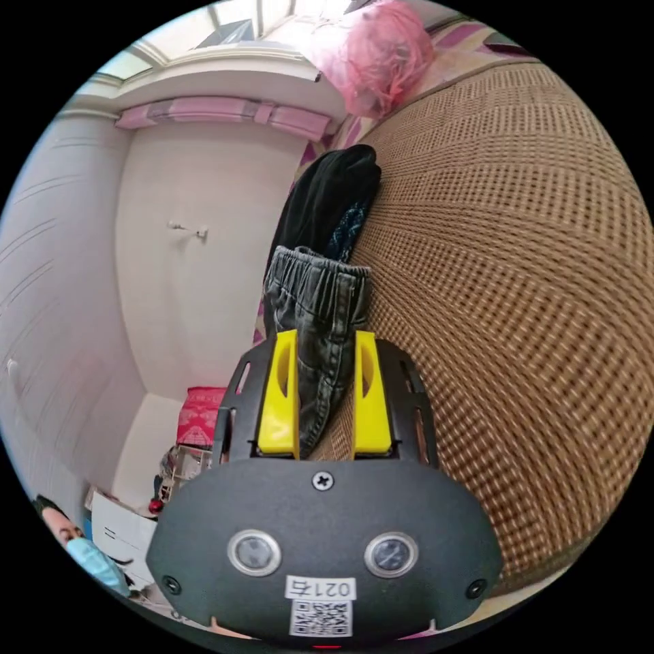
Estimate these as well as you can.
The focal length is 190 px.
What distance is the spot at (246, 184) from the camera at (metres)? Approx. 1.385 metres
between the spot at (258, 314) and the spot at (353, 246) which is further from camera The spot at (258, 314)
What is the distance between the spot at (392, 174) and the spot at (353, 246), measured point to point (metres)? Approx. 0.140 metres
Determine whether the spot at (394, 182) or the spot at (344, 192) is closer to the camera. The spot at (394, 182)
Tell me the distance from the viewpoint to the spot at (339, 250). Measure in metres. Approx. 0.316 metres
